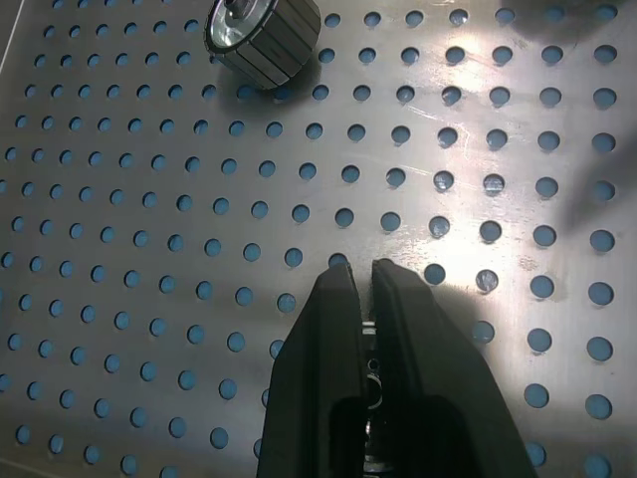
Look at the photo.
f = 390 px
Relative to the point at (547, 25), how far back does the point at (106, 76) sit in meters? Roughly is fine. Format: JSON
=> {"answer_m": 0.04}
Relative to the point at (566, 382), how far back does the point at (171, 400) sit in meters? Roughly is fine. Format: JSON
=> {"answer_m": 0.02}
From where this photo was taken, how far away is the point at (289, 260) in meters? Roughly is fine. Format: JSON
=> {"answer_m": 0.13}
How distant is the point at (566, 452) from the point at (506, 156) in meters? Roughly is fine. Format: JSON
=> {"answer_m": 0.09}
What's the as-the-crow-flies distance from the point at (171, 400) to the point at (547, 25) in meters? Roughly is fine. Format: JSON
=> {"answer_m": 0.17}
